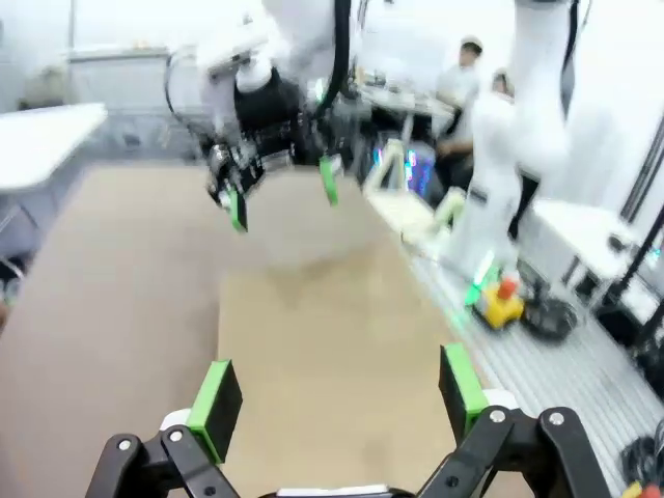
<question>Camera-to-pale lid at pixel (321, 342) range? Answer in cm. Leave out the unit.</question>
<answer>33.0</answer>
<question>Distance of the spot at pixel (641, 293) from camera < 50 centimeters? Reply YES or NO.</question>
<answer>NO.</answer>
<question>how far away is the spot at pixel (155, 301) from the camera in this shot
Answer in cm. Leave out the unit.</question>
<answer>43.6</answer>
<question>Which one is more distant from the lens: the spot at pixel (54, 350) or the spot at pixel (479, 408)?</question>
<answer>spot at pixel (54, 350)</answer>
<question>In terms of distance to the camera, which is greater: the spot at pixel (87, 81) or the spot at pixel (474, 461)?</question>
<answer>spot at pixel (87, 81)</answer>
<question>Find the distance between the spot at pixel (654, 263) and the camera. Answer in cm. Leave out the unit.</question>
<answer>84.7</answer>
